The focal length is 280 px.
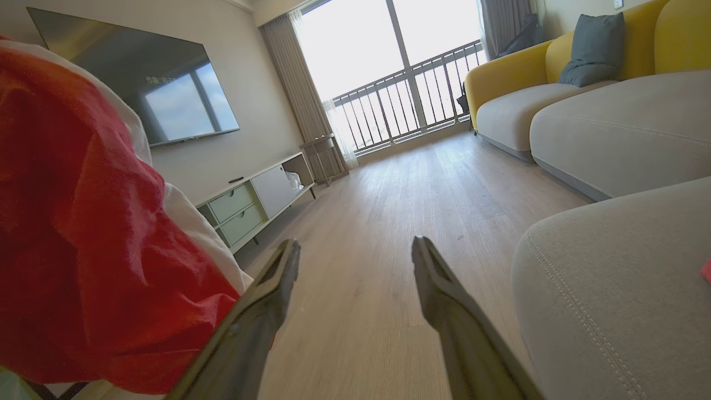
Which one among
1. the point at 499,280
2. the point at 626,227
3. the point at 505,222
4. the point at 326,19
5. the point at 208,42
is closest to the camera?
the point at 626,227

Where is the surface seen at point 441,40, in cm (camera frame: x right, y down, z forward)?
(93.6, -172.9, 300.5)

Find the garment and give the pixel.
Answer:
(76, 223)

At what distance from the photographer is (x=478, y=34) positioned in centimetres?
290.8

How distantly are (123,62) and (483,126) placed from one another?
8.030 ft

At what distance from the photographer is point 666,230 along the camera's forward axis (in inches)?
12.56

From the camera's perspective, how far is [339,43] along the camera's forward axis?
3.23m

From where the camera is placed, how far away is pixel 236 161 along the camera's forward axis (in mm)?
2283

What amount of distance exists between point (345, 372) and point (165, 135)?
1.66 meters

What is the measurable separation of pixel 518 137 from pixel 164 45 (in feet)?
7.49

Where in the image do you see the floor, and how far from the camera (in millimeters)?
(388,212), 1751 millimeters

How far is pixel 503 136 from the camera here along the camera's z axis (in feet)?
5.90

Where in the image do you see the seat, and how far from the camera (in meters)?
(614,292), 0.289 meters

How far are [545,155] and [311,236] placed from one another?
54.65 inches

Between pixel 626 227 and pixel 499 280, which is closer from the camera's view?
pixel 626 227

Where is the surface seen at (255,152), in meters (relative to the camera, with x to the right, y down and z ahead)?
(-0.907, -0.433, 2.544)

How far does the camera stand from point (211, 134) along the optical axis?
1.99 m

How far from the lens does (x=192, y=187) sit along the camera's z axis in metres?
1.84

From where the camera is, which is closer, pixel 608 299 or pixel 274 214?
pixel 608 299

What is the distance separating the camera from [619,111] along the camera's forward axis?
2.738 ft
